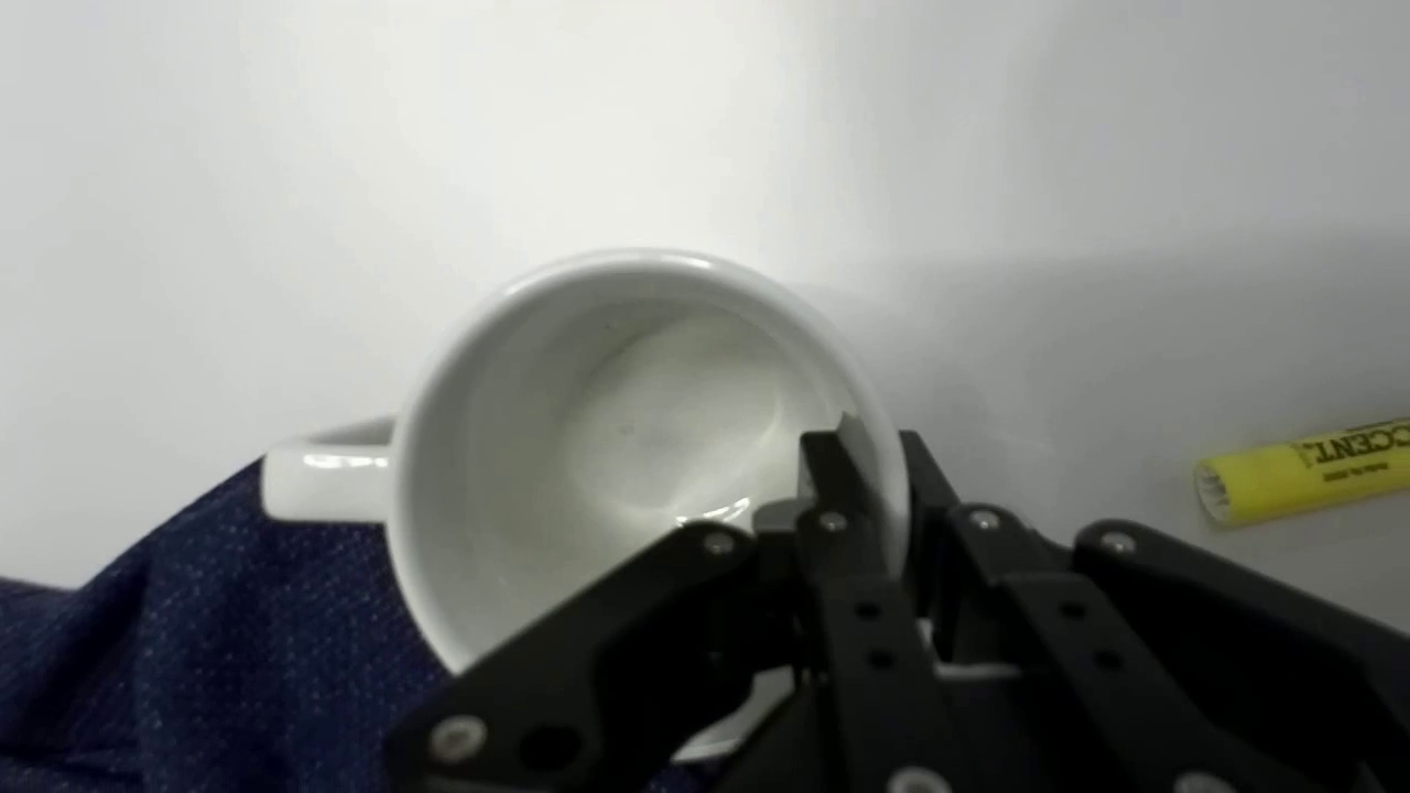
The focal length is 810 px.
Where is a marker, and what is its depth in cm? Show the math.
Position in the image: (1311, 470)
Opposite edges: (1299, 439), (1314, 510)
Apparent span = sqrt((1314 - 1299)**2 + (510 - 439)**2) = 73 px
True span ~ 1.9 cm
Distance from the camera = focal length * true span / apparent span = 810 * 1.9 / 73 = 21.1 cm
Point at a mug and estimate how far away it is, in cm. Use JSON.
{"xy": [662, 409], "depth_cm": 21.8}
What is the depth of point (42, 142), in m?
0.225
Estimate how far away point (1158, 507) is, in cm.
22.7
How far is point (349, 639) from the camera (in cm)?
20.9
